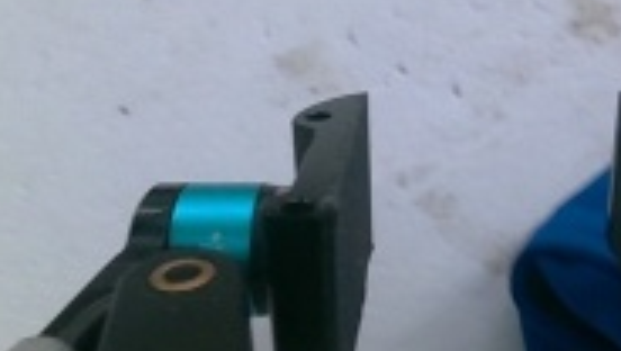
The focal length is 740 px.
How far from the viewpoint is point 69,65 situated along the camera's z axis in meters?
0.18

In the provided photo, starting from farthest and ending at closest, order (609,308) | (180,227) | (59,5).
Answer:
(59,5), (609,308), (180,227)

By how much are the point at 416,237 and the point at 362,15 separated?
0.07 metres

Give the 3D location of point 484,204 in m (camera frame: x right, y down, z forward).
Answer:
(0.036, 0.006, 0.149)

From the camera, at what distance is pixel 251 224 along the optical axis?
8.5 centimetres

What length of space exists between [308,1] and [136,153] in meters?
0.06

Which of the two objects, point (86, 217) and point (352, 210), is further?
point (86, 217)

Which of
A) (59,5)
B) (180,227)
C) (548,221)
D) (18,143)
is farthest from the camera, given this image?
(59,5)

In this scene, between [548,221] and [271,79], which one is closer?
[548,221]

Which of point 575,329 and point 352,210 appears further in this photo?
point 575,329

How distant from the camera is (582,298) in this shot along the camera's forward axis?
0.373 feet

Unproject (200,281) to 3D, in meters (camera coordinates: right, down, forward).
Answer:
(-0.010, 0.010, 0.073)

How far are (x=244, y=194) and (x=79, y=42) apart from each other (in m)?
0.12

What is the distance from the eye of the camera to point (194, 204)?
0.09 meters

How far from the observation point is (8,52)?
7.38 inches

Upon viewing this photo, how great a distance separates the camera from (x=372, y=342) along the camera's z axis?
0.14 meters

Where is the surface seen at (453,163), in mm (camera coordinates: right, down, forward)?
(31, -3, 156)

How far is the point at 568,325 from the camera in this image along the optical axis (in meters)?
0.12

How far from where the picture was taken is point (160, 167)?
0.16m

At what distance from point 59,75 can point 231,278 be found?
0.12m

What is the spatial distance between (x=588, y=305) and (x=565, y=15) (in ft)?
0.31

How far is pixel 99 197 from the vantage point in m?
0.16

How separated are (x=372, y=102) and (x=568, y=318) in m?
0.07
